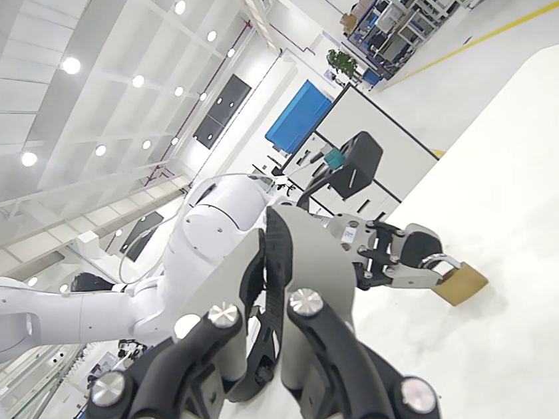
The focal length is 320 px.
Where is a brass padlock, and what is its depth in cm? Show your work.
Position in the image: (461, 286)
Edge pixels: (444, 298), (468, 264)
Apparent span = √((468 − 444)² + (298 − 264)²) = 42 px
True span ≈ 4.3 cm
Distance from the camera = focal length × true span ÷ apparent span = 320 × 4.3 ÷ 42 = 32.8 cm
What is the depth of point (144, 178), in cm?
639.3
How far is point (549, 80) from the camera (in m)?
0.425
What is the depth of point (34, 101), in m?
3.535
